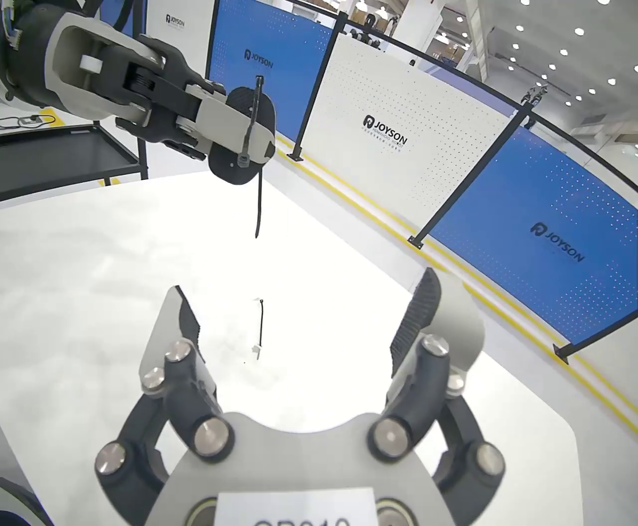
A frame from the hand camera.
In this picture, how far from the camera is pixel x=490, y=59? [inches]
144.2
Is the white table @ x=76, y=248 nearer the camera than pixel x=557, y=36, or is it the reverse?
white table @ x=76, y=248
Pixel x=212, y=471 and the white table @ x=76, y=248: distance? [inches]
15.8
Between pixel x=440, y=113 and pixel x=212, y=471, which is nearer the lens?
pixel x=212, y=471
Compute the depth of pixel x=69, y=283 in camera coordinates. [inches]
11.2
How far away does pixel x=325, y=401 sit from the point where this was shot? [inches]
12.2
